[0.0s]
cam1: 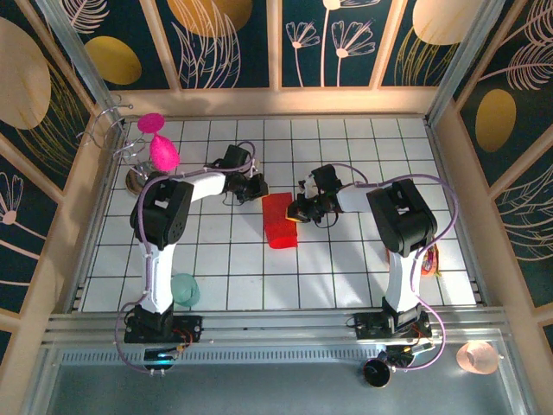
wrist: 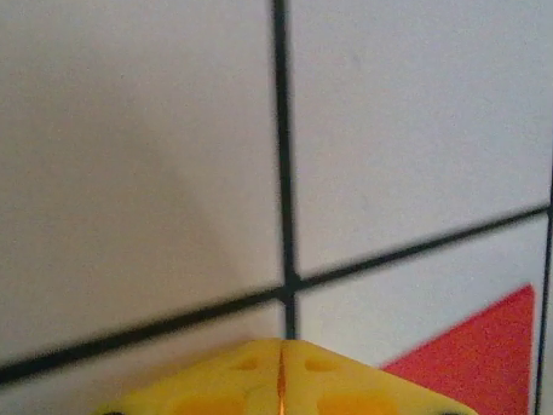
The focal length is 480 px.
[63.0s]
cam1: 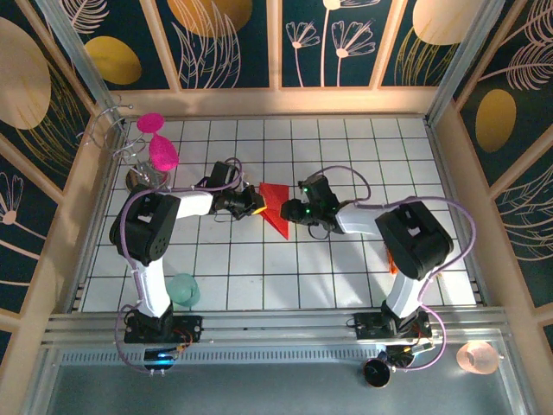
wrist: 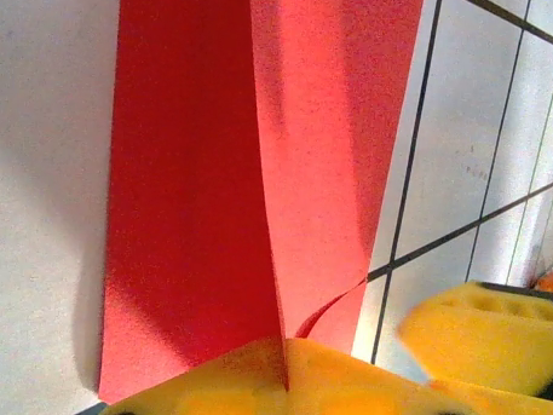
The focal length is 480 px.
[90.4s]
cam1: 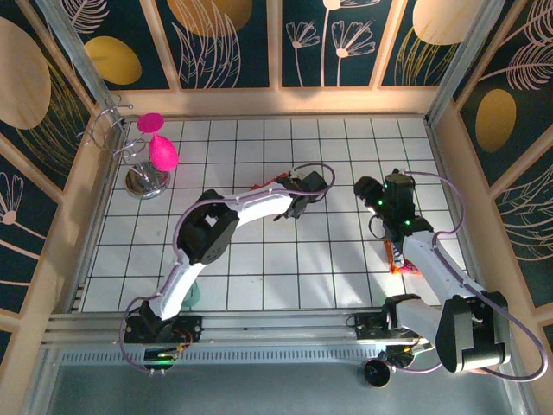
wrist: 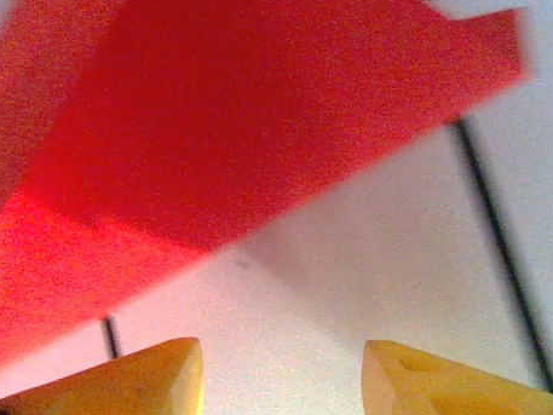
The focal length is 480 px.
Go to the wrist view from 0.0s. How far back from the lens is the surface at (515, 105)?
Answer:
Around 12.9 centimeters.
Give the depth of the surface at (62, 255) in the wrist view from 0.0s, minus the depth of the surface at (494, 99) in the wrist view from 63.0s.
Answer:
-14.9 centimeters.
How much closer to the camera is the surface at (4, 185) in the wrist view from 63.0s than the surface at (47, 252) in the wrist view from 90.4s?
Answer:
6.6 centimeters.
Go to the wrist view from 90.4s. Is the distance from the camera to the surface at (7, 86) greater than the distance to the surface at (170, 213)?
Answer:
Yes.
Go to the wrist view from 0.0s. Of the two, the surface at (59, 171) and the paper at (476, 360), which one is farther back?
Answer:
The paper at (476, 360).
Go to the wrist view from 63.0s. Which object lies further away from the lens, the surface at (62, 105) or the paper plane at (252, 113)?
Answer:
The paper plane at (252, 113).
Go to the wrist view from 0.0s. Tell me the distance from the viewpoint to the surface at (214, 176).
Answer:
Around 8.2 centimeters.
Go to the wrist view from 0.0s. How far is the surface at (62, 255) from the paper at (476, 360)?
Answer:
Around 11.8 centimeters.
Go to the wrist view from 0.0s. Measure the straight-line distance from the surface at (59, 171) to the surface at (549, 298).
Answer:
Around 15.4 centimeters.
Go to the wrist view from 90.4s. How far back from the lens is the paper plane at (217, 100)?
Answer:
Around 11.4 centimeters.
